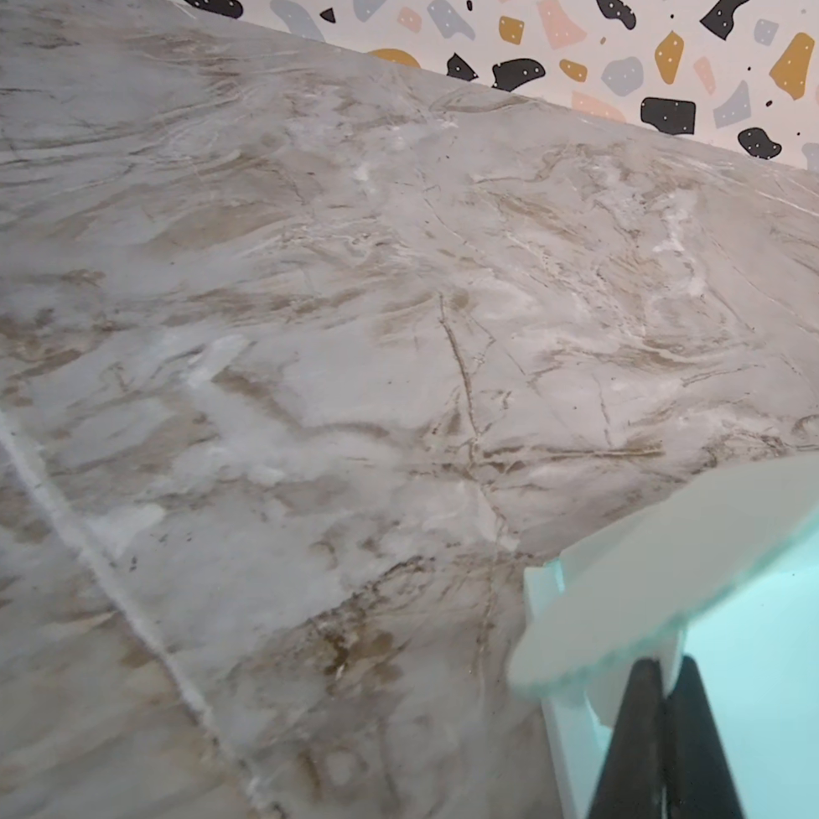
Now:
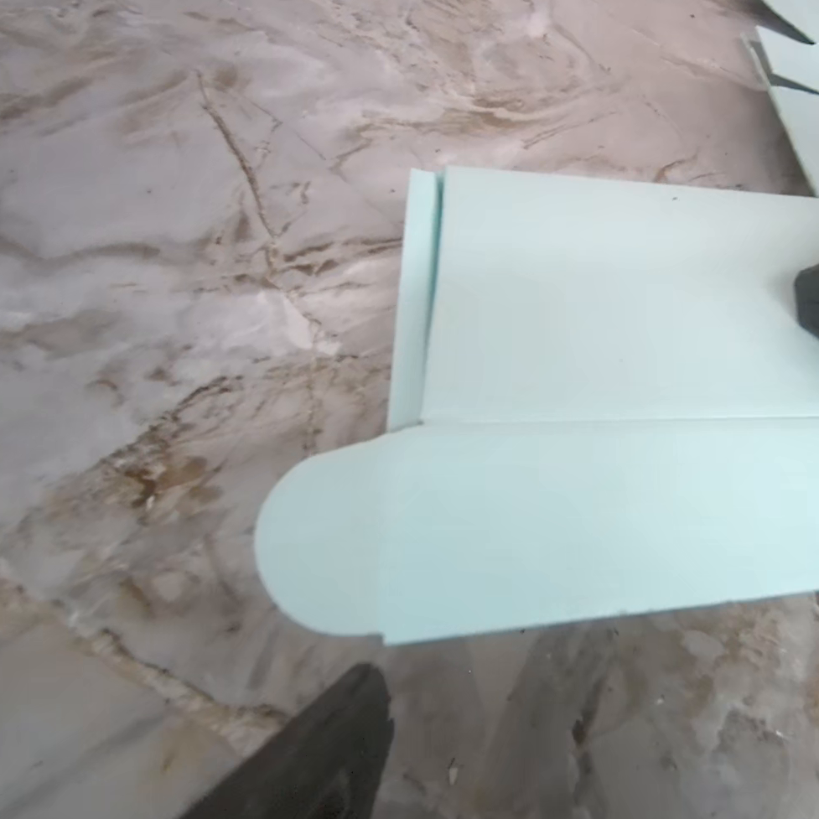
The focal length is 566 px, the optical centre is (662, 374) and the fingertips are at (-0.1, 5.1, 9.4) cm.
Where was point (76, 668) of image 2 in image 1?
out of view
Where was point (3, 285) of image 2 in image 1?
[269, 444]
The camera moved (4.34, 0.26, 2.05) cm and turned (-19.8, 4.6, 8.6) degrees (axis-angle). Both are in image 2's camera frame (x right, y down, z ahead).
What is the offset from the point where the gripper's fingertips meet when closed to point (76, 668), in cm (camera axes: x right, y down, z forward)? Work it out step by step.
Same point in image 1: out of view, so can't triangulate
Estimated depth ≈ 13.8 cm
Right of the camera ≈ -14.3 cm
Down from the camera ≈ 6.7 cm
Offset = (right, down, depth) - fingertips = (-14.3, 6.7, 13.8) - (-0.1, 5.1, 9.4) = (-14.2, 1.6, 4.4) cm
Between the fingers? no
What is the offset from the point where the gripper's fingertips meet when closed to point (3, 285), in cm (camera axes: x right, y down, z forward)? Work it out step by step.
Same point in image 1: (269, 444)
Lens distortion: small
Without the rotation = (269, 444) rotated by (19.8, -4.6, -8.6) degrees = (199, 311)
Disparity in x = 199 - 3 = 196 px
Pixels from centre = 199 - 662 = -463 px
Depth = (focal length × move right - pixels from centre × move ahead) / disparity = (566 × 4.34 - (-463) × 2.05) / 196 = (2456.44 - (-949.15)) / 196 = 3405.59 / 196 = 17.4 cm
Right of the camera = (x - centre x) × depth / focal length = (3 - 662) × 17.4 / 566 = -20.3 cm
Down from the camera = (y - centre y) × depth / focal length = (285 - 374) × 17.4 / 566 = -2.7 cm
Offset = (right, down, depth) - fingertips = (-20.3, -2.7, 17.4) - (-0.1, 5.1, 9.4) = (-20.2, -7.8, 8.0) cm
Between the fingers? no
